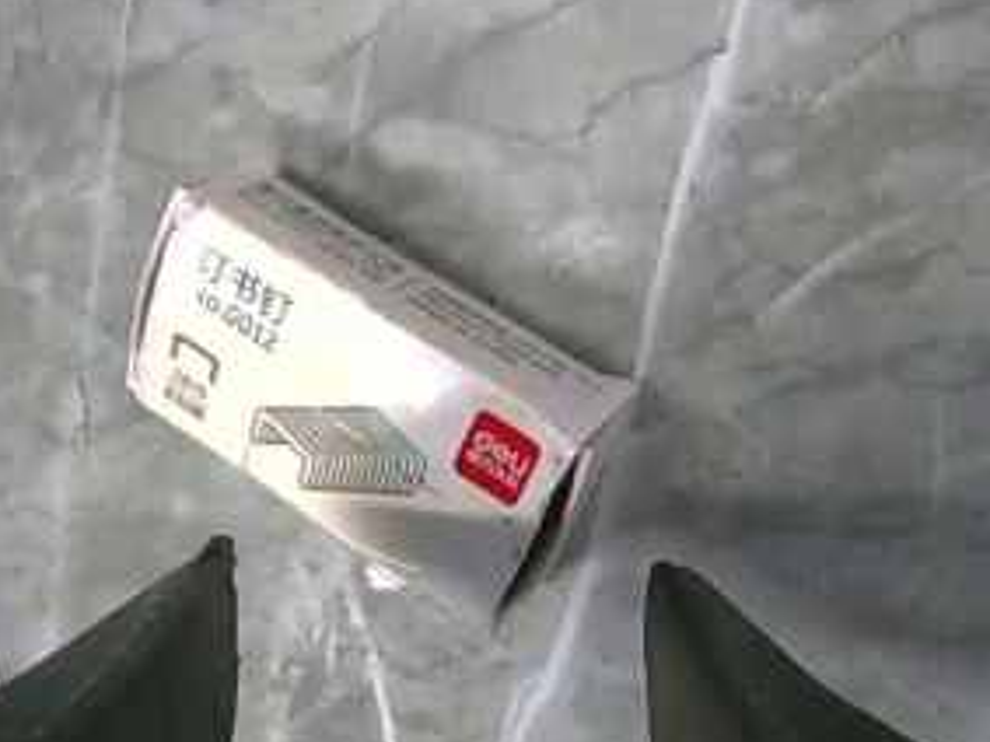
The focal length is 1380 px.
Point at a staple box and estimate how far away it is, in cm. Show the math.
Location: (418, 425)
Endpoints: (146, 274), (576, 524)
Size in the image = sqrt((576 - 146)^2 + (524 - 274)^2) = 497 px
Physical size ≈ 5.8 cm
Depth = focal length * physical size / size in the image = 1380 * 5.8 / 497 = 16.1 cm
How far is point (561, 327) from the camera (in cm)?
16.0
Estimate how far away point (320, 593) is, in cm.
19.1
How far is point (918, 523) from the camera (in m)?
0.148
